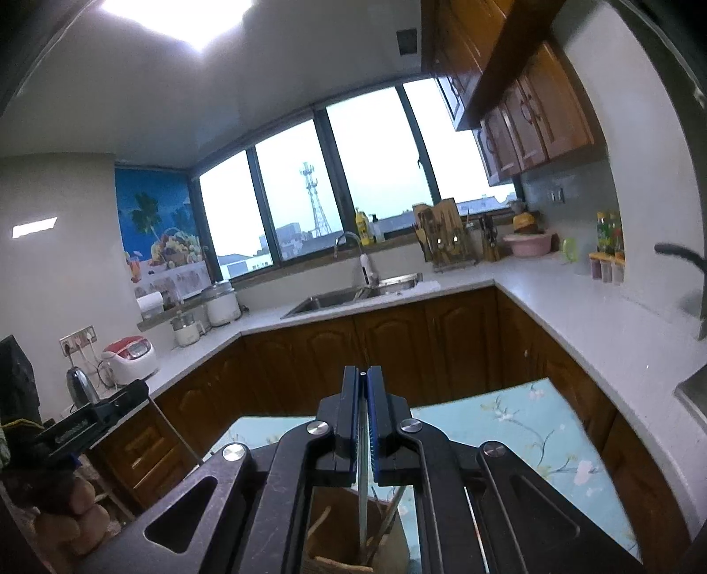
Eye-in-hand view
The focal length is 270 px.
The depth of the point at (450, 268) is 5 feet.
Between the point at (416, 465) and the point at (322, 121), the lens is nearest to the point at (416, 465).
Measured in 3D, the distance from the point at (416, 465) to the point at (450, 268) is 5 feet.
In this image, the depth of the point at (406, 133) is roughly 5 feet.
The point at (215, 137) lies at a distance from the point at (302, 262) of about 4 feet.
